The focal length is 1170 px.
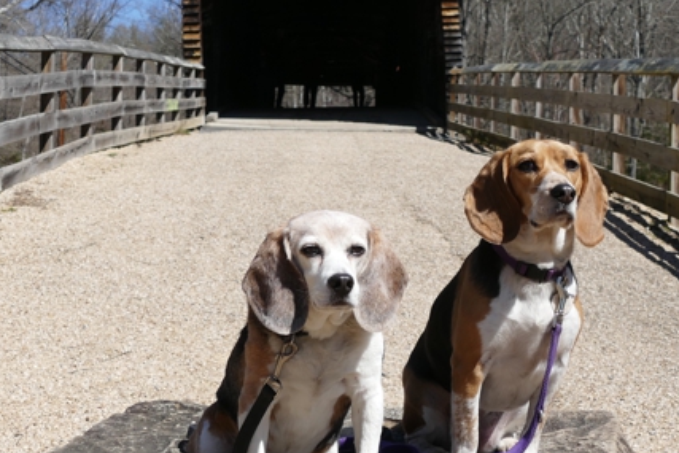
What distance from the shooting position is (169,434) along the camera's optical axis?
3769 millimetres

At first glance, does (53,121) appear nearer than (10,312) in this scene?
No

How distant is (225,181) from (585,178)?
8867mm

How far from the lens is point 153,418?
13.0 feet

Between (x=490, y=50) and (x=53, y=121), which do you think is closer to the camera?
(x=53, y=121)

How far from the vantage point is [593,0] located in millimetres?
39324

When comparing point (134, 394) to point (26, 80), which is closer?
point (134, 394)

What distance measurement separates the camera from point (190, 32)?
809 inches

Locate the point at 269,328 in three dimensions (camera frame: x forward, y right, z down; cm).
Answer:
(265, -16, 23)

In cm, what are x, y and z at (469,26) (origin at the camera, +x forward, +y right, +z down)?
(4331, 489, -751)

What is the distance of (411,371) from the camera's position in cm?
353

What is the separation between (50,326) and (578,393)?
3.09 meters

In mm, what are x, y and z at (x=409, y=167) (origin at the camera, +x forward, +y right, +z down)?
(13203, 796, -670)

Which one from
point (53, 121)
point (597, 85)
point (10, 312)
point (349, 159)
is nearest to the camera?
point (10, 312)

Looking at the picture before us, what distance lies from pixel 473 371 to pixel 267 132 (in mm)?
15080

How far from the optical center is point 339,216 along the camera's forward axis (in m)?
2.71

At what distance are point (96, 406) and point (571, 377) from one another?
8.13ft

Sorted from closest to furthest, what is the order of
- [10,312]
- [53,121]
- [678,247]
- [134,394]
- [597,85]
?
1. [134,394]
2. [10,312]
3. [678,247]
4. [53,121]
5. [597,85]

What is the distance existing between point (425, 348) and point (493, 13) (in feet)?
135

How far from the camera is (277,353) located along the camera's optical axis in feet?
8.90

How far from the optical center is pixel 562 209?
9.60ft

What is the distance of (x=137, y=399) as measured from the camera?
18.9 ft

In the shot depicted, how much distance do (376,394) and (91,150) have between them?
10.9m
